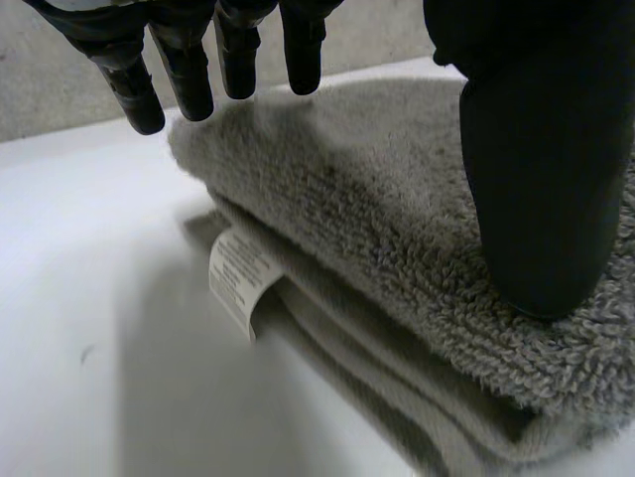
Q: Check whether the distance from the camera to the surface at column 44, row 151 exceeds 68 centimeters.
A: No
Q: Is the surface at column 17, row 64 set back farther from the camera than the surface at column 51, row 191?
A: Yes
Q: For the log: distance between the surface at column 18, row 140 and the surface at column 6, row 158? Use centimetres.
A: 7.1 centimeters
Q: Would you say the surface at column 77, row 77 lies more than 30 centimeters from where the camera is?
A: Yes
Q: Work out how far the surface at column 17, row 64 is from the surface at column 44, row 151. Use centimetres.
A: 12.5 centimeters
